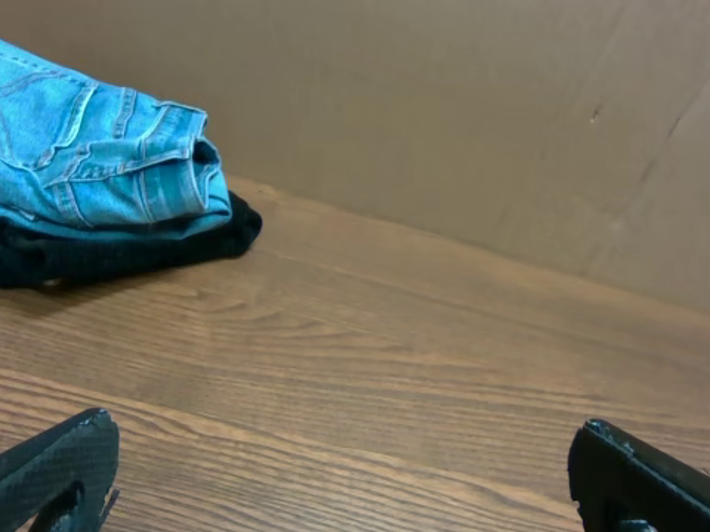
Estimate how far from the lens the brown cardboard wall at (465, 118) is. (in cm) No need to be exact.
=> 57 centimeters
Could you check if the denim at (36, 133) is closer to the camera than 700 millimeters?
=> Yes
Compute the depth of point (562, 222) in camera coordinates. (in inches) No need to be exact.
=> 25 inches
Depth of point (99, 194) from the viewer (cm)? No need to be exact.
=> 33 centimeters
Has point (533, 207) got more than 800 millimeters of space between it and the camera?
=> No
